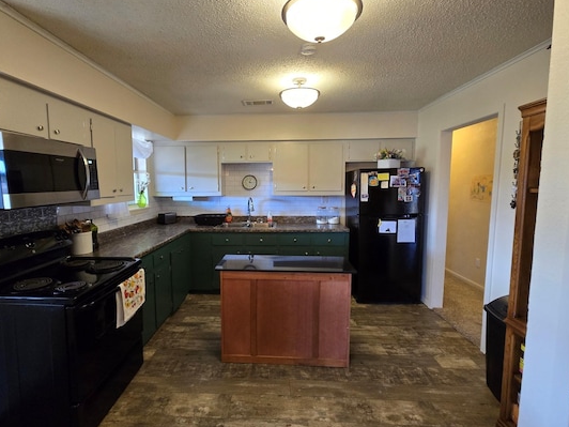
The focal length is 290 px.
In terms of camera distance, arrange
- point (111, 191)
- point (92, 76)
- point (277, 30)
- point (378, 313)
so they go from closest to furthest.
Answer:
point (277, 30) → point (92, 76) → point (111, 191) → point (378, 313)

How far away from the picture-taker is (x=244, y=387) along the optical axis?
2.15 m

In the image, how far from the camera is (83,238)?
241cm

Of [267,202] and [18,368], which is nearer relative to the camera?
[18,368]

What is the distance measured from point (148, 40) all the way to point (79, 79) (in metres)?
0.65

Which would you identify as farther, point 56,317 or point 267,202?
point 267,202

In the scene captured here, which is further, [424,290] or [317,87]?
[424,290]

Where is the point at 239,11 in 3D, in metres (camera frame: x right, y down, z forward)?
(-0.26, -1.12, 1.59)

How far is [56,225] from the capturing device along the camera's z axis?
90.5 inches

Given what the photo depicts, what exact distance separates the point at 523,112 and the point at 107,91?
2.93 meters

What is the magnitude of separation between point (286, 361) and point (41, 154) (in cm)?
226

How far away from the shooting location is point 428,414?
78.1 inches

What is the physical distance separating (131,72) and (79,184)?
1.11 metres

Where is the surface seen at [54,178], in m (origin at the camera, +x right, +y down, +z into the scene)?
(-1.44, -0.22, 1.71)

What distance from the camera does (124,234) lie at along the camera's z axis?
10.8ft

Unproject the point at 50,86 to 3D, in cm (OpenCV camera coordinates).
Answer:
(-152, -82, 178)

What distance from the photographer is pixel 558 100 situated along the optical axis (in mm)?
928

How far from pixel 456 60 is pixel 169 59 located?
2.22 meters

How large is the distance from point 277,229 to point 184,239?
120 centimetres

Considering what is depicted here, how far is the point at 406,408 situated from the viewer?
6.66 ft

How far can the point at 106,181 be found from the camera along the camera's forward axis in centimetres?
252

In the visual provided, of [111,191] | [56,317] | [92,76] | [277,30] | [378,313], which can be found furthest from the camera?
[378,313]

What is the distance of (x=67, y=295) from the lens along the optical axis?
1.50 m
